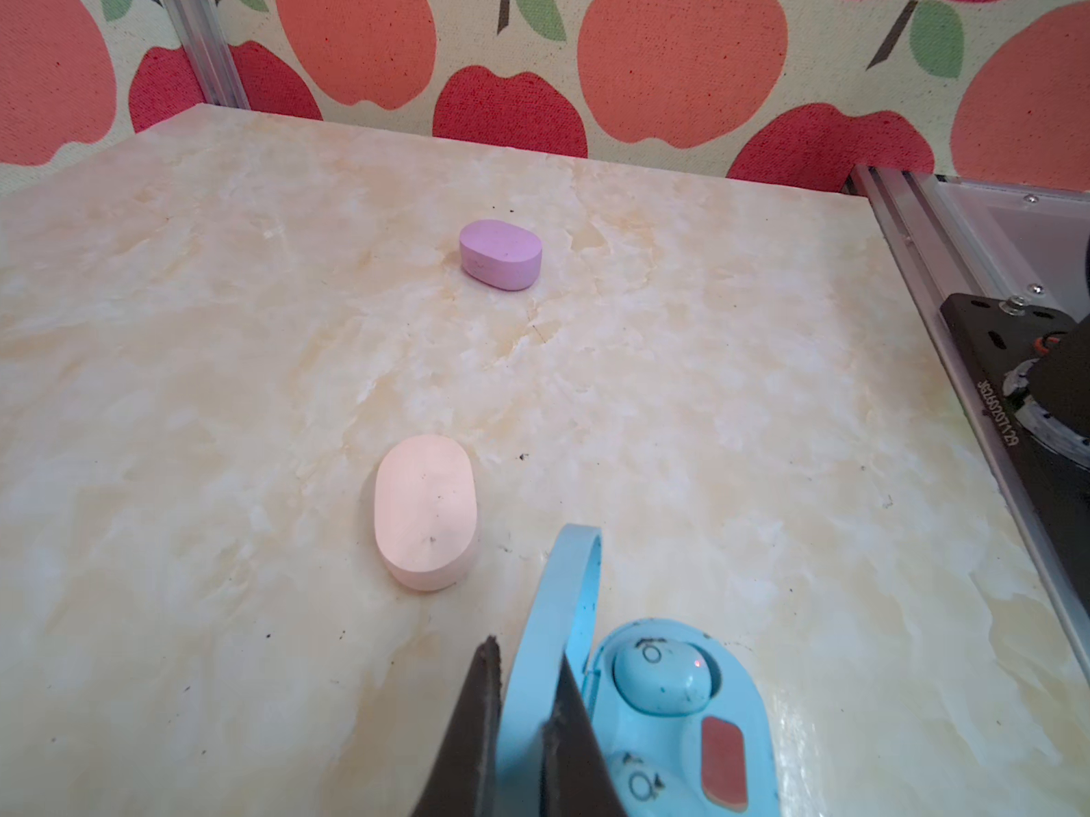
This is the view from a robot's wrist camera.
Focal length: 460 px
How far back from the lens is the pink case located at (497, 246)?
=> Seen from the camera, the pink case located at (497, 246) lies at a depth of 30.4 cm.
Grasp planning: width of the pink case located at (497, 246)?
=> Width-wise, the pink case located at (497, 246) comes in at 5.6 cm.
